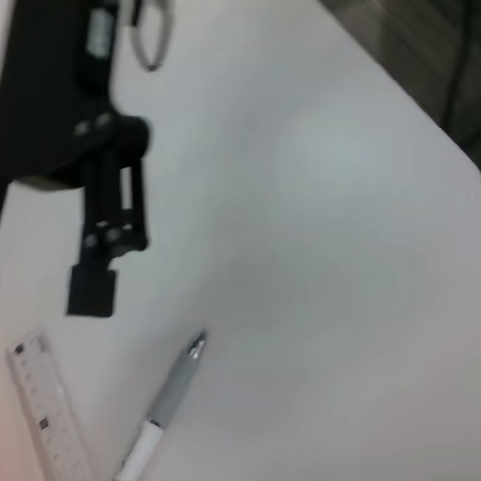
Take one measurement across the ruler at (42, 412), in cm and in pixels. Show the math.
Actual span ≈ 2.7 cm
Edge pixels: (26, 418), (69, 404)
Span in the image = sqrt((69 - 26)^2 + (418 - 404)^2) = 45 px
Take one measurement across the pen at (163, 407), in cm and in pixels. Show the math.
Actual span ≈ 1.3 cm
Edge pixels: (153, 402), (174, 413)
Span in the image = sqrt((174 - 153)^2 + (413 - 402)^2) = 24 px
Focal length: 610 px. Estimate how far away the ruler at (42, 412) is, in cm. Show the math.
Distance from the camera = focal length * actual span / span in the image = 610 * 2.7 / 45 = 36.6 cm
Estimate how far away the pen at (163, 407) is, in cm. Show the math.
Distance from the camera = focal length * actual span / span in the image = 610 * 1.3 / 24 = 33.0 cm
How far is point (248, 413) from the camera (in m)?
0.32
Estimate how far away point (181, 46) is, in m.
0.41
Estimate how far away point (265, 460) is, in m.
0.30
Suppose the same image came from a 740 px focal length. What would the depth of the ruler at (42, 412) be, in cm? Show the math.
Distance from the camera = focal length * actual span / span in the image = 740 * 2.7 / 45 = 44.4 cm
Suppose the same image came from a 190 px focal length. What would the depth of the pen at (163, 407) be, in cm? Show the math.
Distance from the camera = focal length * actual span / span in the image = 190 * 1.3 / 24 = 10.3 cm
